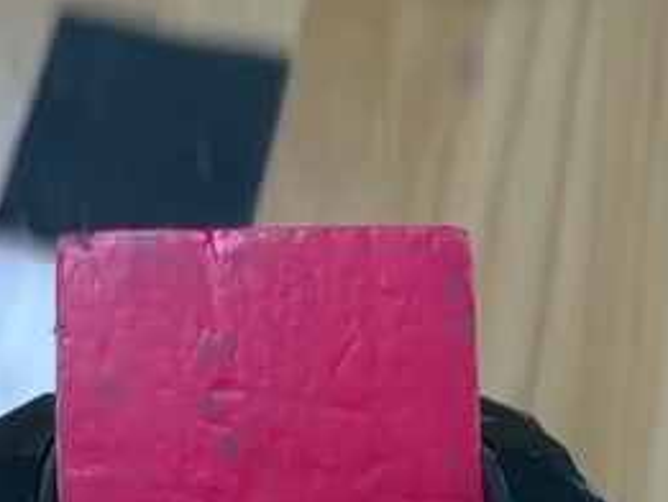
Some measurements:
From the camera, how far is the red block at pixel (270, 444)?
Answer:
Depth: 9.8 centimetres.
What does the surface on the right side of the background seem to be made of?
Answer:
It seems to be made of light-coloured wood.
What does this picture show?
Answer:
A pinkish-red block with a scuffed face sits between black gripper fingers, with a blurry wood-grained surface and a dark four-sided shape behind it.
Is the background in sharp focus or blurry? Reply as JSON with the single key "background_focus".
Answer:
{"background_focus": "blurry"}
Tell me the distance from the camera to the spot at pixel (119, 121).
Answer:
Approximately 19.3 centimetres.
